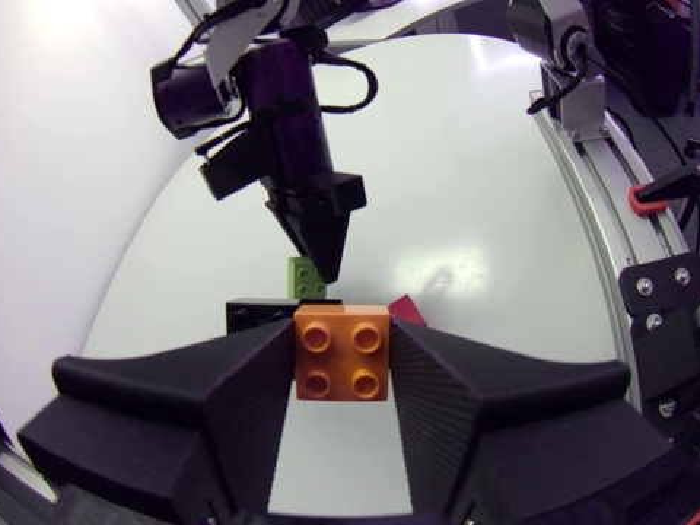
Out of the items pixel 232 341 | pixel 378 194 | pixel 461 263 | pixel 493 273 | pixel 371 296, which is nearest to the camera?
pixel 232 341

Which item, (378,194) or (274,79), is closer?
(274,79)

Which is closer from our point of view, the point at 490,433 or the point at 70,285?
the point at 490,433

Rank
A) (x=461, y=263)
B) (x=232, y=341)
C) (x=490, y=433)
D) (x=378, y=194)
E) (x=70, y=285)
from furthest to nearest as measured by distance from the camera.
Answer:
(x=70, y=285), (x=378, y=194), (x=461, y=263), (x=232, y=341), (x=490, y=433)

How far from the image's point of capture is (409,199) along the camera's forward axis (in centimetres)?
37.8

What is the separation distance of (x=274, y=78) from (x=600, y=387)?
239mm

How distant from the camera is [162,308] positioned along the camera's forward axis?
1.544 feet

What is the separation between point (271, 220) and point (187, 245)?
0.641 ft

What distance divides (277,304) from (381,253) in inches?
9.08

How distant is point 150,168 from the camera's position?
0.78m

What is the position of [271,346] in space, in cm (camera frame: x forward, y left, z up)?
(8.1, 2.0, -2.1)

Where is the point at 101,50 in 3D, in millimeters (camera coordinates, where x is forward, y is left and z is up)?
(579, 692, 574)

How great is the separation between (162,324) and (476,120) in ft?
1.81

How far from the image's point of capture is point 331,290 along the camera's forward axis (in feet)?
1.15

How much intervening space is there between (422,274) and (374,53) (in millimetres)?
656

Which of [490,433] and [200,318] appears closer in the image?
[490,433]

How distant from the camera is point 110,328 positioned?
51.6 cm

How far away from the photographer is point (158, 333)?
0.44 meters

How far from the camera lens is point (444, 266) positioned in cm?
30.9

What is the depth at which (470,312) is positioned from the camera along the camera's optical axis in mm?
273

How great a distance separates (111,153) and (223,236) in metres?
0.49

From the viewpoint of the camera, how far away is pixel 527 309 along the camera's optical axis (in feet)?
0.82

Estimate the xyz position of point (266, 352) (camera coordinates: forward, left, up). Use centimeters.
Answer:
(7.5, 2.0, -2.1)
